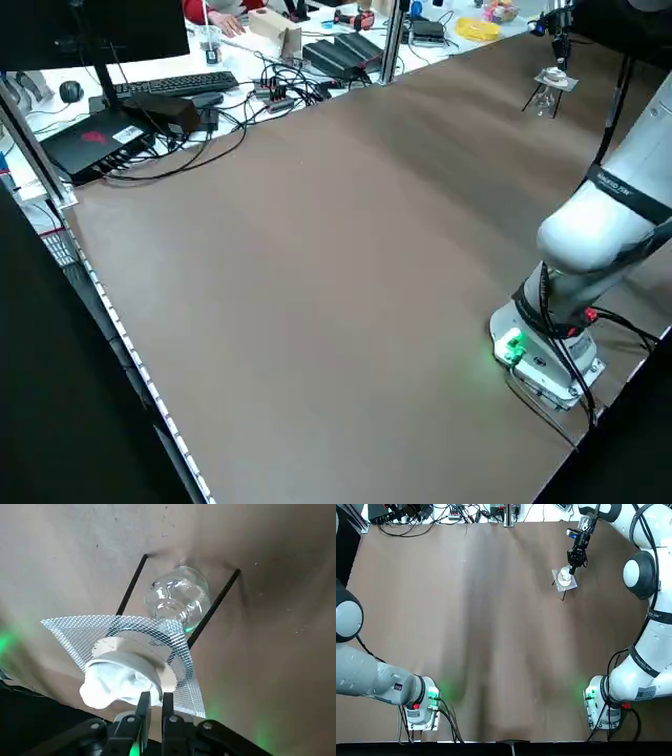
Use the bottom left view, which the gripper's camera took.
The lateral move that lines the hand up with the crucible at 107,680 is 4 centimetres left.
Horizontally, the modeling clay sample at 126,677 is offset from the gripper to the left.
